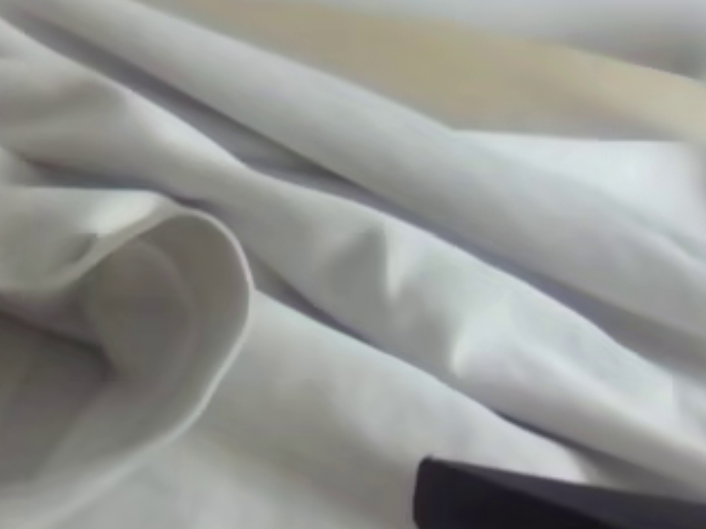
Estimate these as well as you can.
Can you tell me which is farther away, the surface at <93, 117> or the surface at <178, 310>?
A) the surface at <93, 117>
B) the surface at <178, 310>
A)

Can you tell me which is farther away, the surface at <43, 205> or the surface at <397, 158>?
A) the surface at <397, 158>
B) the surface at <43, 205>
A)

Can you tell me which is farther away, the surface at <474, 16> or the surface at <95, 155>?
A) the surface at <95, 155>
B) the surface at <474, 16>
B)

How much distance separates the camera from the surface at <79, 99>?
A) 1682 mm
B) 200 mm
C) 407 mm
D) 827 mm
B)

